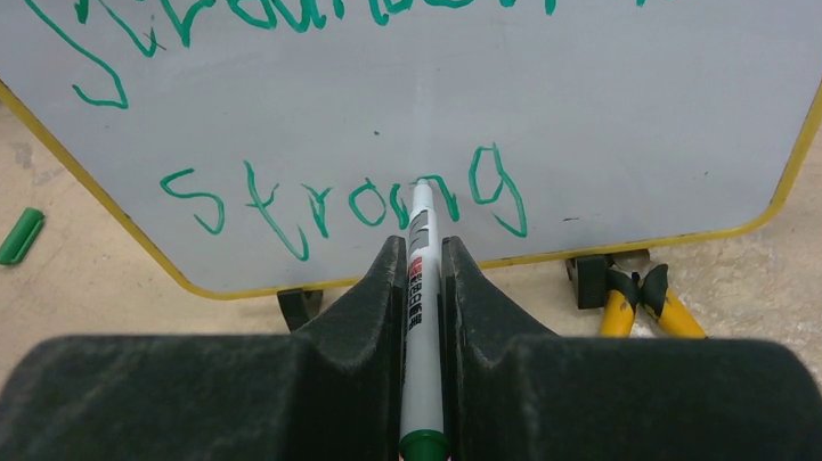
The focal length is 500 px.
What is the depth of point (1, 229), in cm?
35.5
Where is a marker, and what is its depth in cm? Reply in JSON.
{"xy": [426, 281], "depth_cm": 12.8}
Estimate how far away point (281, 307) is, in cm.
25.8
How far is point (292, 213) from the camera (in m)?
0.226
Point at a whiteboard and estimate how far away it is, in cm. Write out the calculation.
Position in the image: (269, 65)
Edges: (13, 105), (818, 105)
Apparent size = 818 - 13 = 805 px
True size ≈ 30.2 cm
Distance = focal length × true size / apparent size = 500 × 30.2 / 805 = 18.8 cm
